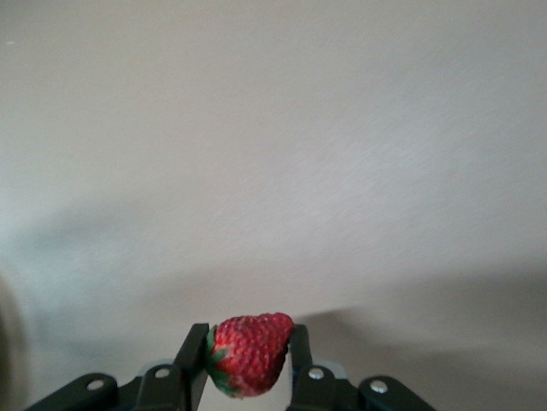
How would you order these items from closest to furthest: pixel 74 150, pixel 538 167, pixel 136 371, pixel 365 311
pixel 538 167 < pixel 365 311 < pixel 136 371 < pixel 74 150

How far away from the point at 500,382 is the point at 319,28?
0.632ft

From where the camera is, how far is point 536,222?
0.490 feet

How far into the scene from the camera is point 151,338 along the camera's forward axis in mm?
239

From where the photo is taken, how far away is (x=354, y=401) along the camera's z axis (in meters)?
0.108

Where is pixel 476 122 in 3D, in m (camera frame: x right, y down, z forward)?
(0.091, -0.037, 0.161)

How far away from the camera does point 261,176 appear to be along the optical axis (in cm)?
20.8

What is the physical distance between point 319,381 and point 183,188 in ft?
0.511

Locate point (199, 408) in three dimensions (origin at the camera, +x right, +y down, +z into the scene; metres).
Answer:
(-0.046, 0.126, 0.218)

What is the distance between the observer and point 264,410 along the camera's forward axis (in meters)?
0.199

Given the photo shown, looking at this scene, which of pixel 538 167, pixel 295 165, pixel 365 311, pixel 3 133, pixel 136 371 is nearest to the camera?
pixel 538 167

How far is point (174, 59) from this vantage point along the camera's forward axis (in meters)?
0.240

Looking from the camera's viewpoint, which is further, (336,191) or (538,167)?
(336,191)

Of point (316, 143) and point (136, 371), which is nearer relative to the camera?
point (316, 143)

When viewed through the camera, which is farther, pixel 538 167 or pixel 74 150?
pixel 74 150

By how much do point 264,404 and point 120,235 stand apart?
15.0cm

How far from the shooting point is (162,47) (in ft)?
0.805

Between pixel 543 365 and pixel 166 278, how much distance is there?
0.204m

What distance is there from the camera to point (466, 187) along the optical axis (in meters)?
0.161

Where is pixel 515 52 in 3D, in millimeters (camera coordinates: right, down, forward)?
(105, -66, 156)

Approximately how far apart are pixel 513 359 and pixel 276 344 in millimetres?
101

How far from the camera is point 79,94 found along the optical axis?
28.2 cm

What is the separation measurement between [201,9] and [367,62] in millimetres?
118
